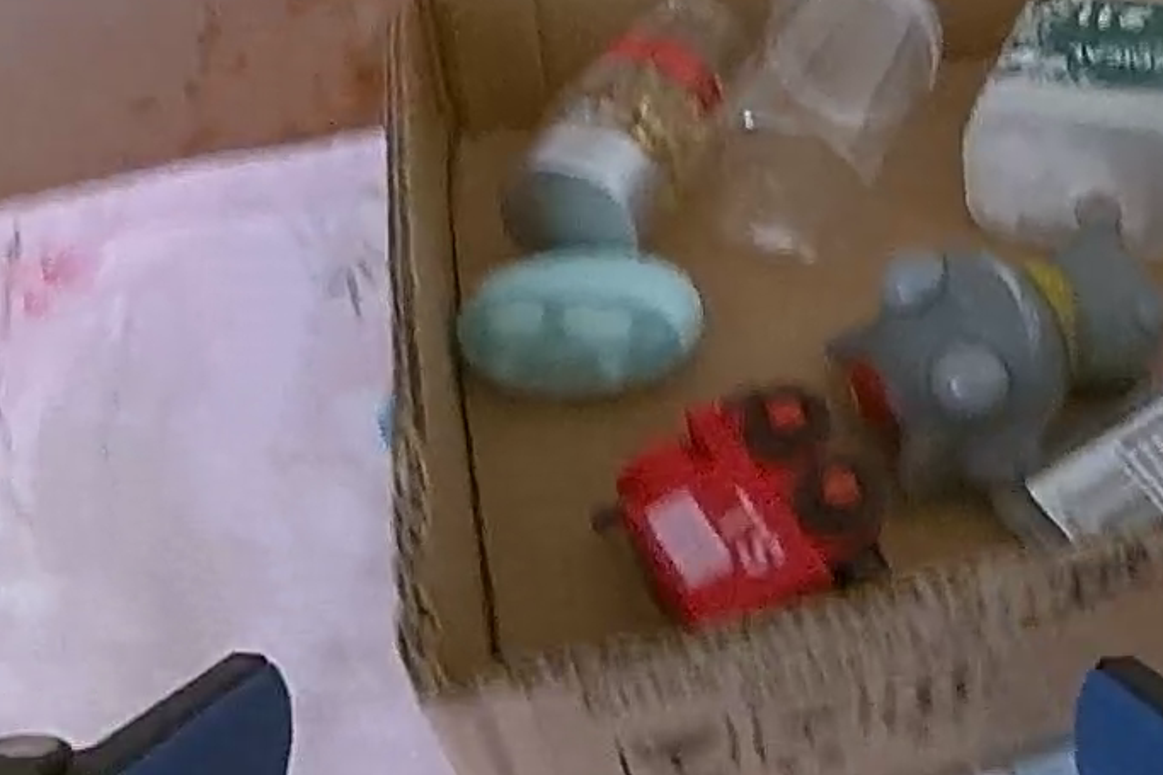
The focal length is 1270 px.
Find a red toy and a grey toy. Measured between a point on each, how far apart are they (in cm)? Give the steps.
Red toy: at (750, 513), depth ≈ 25.1 cm
Grey toy: at (976, 343), depth ≈ 26.5 cm
Gap in the image plane ≈ 6.0 cm
Depth gap = 26.5 - 25.1 = 1.4 cm
Total distance = √(gap in the image plane² + depth gap²) = √(6.0² + 1.4²) = 6.2 cm
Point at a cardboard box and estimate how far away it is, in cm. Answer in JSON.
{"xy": [608, 728], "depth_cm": 20.0}
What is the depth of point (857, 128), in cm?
32.7
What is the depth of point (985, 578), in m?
0.195
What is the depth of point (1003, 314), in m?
0.265
